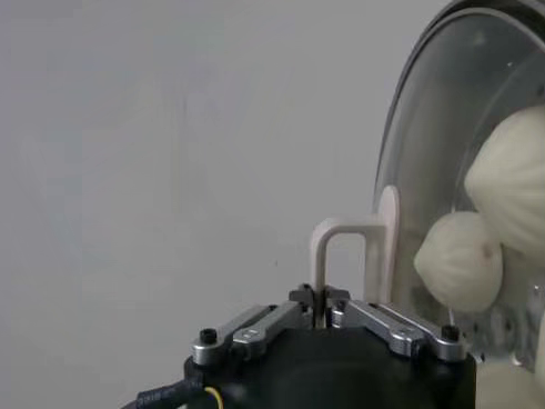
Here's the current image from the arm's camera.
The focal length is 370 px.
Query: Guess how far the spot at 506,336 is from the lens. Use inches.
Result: Maybe 9.3 in.
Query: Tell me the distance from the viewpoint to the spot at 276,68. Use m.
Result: I'd say 0.506 m.
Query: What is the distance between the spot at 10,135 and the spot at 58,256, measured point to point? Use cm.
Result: About 18.4 cm, straight-line.
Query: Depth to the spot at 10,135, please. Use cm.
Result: It's 54.1 cm away.
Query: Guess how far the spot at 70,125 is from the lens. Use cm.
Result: Around 53.5 cm.
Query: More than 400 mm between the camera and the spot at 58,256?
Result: Yep
